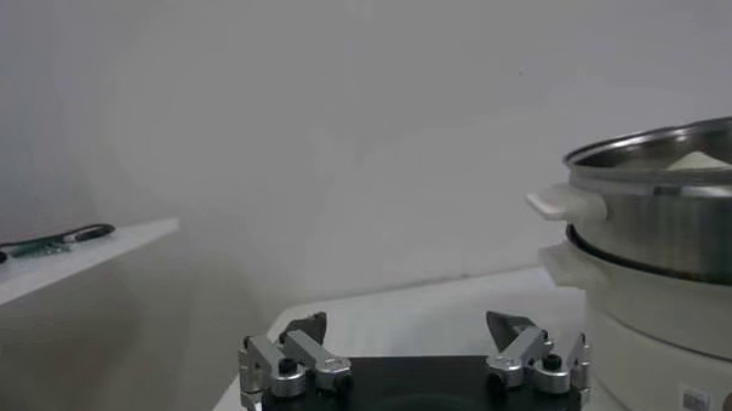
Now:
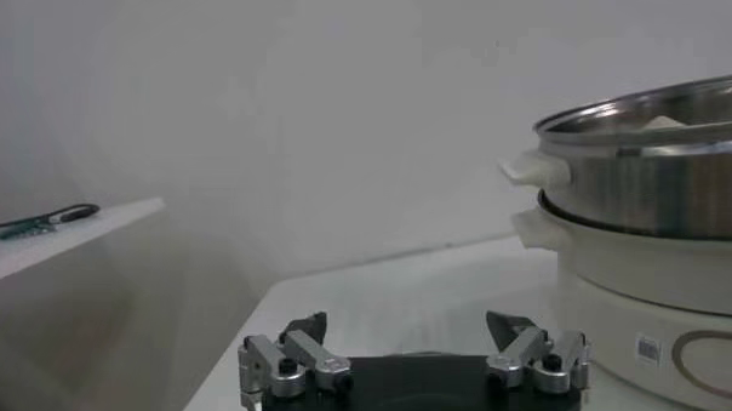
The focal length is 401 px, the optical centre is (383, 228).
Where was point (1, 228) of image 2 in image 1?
[14, 247]
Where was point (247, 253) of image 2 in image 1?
[260, 277]
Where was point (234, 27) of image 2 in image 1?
[257, 53]
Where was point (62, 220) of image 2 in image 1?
[76, 239]
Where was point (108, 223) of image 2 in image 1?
[123, 244]
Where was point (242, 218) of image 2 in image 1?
[257, 242]
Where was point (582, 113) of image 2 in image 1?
[614, 145]
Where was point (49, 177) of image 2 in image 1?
[67, 195]
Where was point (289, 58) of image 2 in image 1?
[310, 84]
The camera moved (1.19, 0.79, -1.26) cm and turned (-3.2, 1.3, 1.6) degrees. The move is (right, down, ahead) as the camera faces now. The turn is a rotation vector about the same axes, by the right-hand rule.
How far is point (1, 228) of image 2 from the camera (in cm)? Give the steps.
Match in image 1: (14, 247)
Lens distortion: small
Corrected for the turn = (14, 247) rotated by (3.2, -1.3, -1.6) degrees = (-2, 235)
Shift in y = 235 - 228 = 7 px, too small to triangulate
Depth: about 52.7 cm
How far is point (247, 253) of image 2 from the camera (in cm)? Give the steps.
Match in image 1: (260, 277)
Lens distortion: small
Corrected for the turn = (260, 277) rotated by (3.2, -1.3, -1.6) degrees = (252, 258)
Shift in x = 252 - 247 = 5 px, too small to triangulate
Depth: about 73.2 cm
